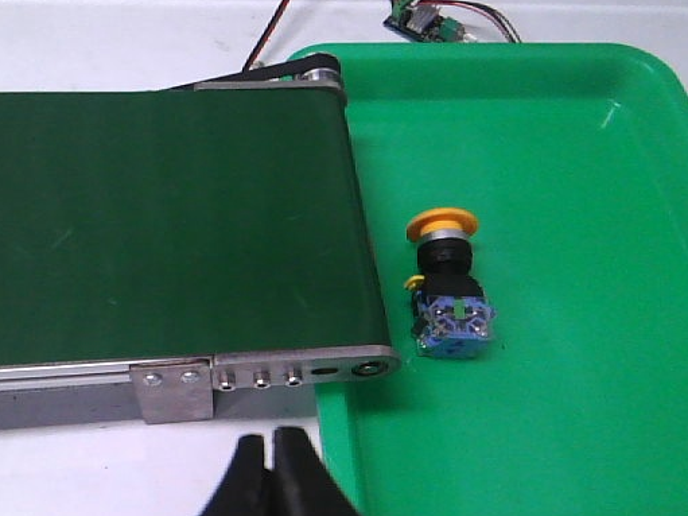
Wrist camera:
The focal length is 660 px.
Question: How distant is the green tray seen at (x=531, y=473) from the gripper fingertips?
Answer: 24.0 cm.

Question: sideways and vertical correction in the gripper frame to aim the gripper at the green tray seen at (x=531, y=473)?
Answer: Right by 12.4 cm, down by 11.7 cm.

